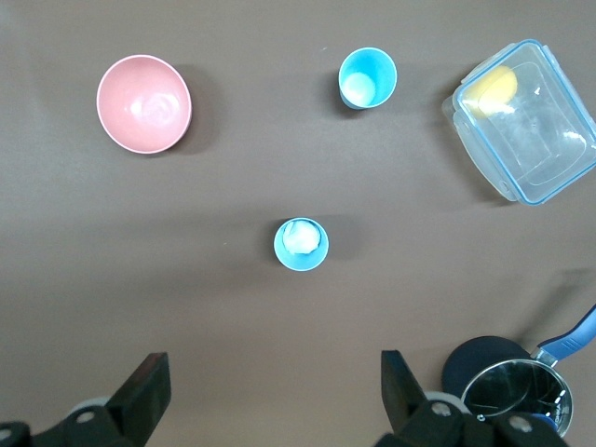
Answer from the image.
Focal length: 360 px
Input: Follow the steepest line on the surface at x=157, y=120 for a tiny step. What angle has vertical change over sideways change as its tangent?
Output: Roughly 2 deg
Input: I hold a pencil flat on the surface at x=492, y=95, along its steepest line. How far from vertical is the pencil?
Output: Roughly 81 deg
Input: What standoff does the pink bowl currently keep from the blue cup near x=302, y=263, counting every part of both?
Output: Roughly 20.0 centimetres
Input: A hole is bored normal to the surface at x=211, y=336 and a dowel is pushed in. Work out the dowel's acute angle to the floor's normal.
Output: Roughly 0 deg
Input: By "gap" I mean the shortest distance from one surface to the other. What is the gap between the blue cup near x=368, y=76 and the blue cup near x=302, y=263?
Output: Roughly 16.8 centimetres
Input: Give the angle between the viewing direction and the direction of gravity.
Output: Roughly 9 deg
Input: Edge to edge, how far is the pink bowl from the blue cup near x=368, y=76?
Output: Roughly 21.5 centimetres
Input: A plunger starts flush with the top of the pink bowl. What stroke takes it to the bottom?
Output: Roughly 3.9 centimetres
